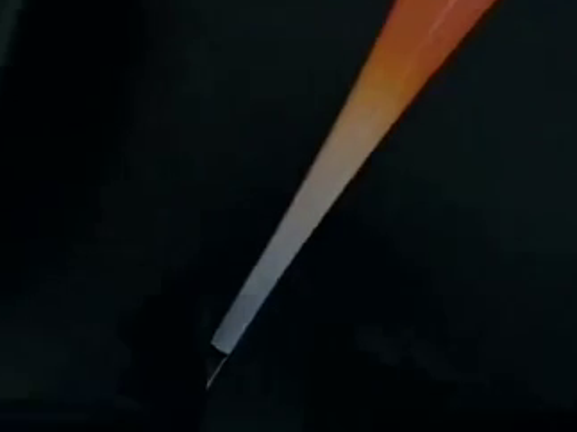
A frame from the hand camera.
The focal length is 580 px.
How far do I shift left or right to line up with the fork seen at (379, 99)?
About 1.9 cm to the right, I think.
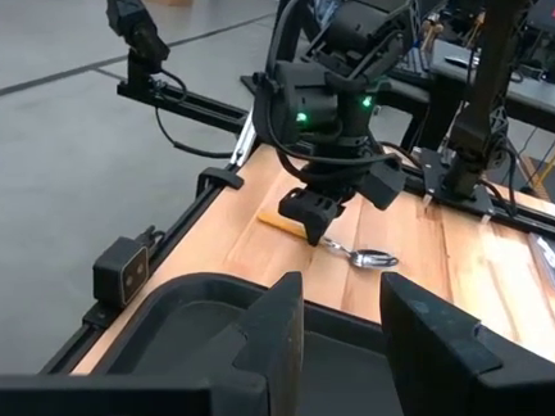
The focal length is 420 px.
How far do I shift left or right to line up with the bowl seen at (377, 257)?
About 7.9 cm to the right, I think.
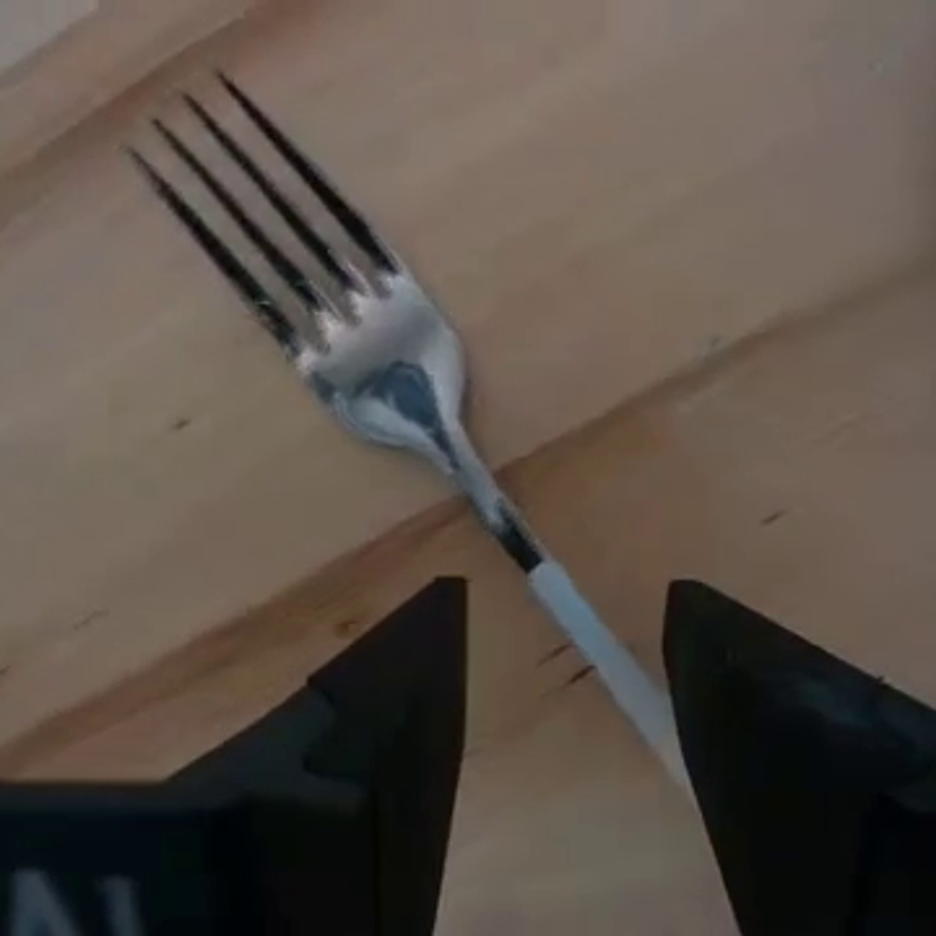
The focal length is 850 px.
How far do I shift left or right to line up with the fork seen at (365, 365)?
About 3.0 cm to the left, I think.
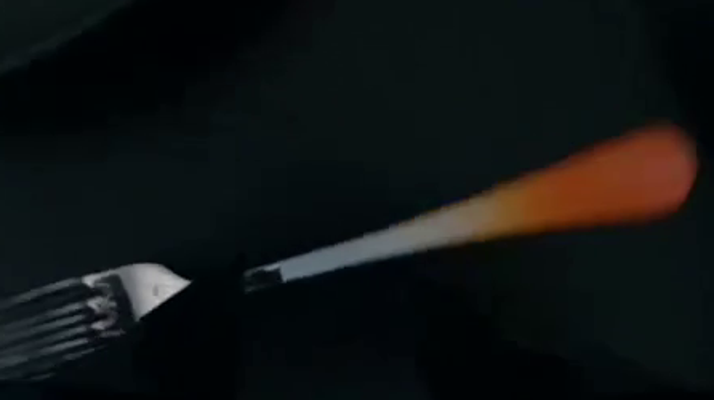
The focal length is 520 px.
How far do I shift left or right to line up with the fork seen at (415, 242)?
About 1.9 cm to the right, I think.
